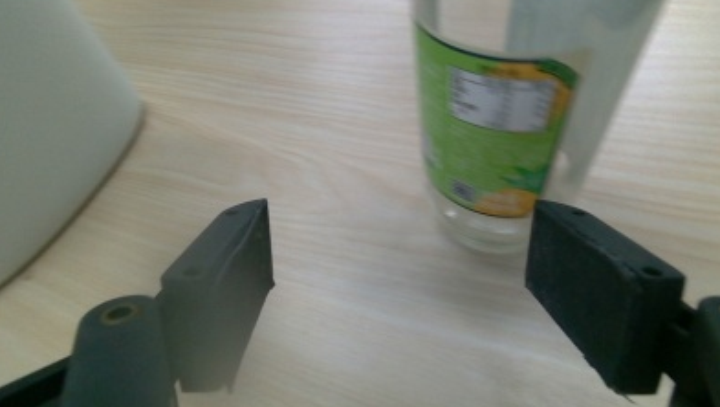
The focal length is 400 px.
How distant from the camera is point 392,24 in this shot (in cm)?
28.4

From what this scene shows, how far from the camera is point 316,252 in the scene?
18.8 cm

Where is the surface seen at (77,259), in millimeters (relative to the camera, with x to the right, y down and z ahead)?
(-149, 30, 211)

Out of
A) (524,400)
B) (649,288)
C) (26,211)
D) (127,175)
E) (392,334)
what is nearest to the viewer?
(649,288)

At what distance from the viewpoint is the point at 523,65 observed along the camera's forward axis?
92mm

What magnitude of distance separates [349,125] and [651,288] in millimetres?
185

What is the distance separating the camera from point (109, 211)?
0.746 feet

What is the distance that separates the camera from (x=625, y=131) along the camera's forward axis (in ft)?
0.64

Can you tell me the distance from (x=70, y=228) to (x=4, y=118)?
2.62 inches

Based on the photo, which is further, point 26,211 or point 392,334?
point 26,211

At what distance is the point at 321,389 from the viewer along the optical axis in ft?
0.50

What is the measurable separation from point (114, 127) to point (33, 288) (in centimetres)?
9.9

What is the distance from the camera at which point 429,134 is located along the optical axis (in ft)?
0.44

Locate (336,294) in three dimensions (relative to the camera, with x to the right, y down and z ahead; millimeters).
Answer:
(-10, 39, 174)

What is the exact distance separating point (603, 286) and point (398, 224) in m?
0.12

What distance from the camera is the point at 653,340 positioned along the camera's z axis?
0.226ft

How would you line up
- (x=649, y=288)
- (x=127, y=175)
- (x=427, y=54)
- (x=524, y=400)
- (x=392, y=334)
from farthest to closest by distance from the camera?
1. (x=127, y=175)
2. (x=392, y=334)
3. (x=524, y=400)
4. (x=427, y=54)
5. (x=649, y=288)

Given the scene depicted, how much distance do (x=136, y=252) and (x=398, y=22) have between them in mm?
225

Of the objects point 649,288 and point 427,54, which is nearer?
point 649,288

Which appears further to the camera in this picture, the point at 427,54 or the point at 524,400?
the point at 524,400

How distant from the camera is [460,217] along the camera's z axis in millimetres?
155

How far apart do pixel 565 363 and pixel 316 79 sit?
8.33 inches

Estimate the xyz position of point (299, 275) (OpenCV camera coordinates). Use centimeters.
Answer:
(-2.7, 3.3, 18.2)
